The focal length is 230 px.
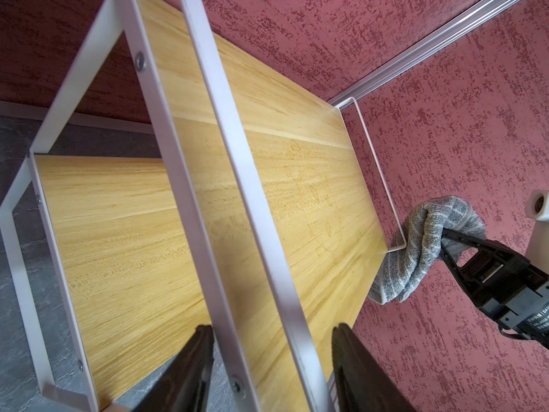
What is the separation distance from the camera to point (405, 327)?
68.6cm

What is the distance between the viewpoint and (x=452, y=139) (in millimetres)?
579

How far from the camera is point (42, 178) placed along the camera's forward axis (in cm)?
18.8

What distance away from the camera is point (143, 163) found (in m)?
0.26

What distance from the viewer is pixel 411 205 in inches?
25.32

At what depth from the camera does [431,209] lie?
0.28 metres

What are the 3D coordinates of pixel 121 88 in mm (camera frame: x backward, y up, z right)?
(-375, 180, -251)

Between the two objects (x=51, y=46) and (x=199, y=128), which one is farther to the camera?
(x=51, y=46)

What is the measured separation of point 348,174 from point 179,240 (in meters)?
0.21

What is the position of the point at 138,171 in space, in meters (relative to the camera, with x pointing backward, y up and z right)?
(-0.252, 0.035, -0.149)

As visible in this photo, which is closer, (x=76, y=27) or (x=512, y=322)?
(x=512, y=322)

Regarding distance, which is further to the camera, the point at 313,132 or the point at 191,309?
the point at 191,309

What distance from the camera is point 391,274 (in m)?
0.31

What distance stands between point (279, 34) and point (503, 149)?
21.95 inches

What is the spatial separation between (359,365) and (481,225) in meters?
0.31

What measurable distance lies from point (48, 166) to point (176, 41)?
0.567 feet

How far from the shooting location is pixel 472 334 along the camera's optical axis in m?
0.60

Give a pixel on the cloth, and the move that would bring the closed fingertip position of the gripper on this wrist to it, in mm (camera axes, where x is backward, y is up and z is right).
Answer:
(416, 250), offset (-192, -1, 177)
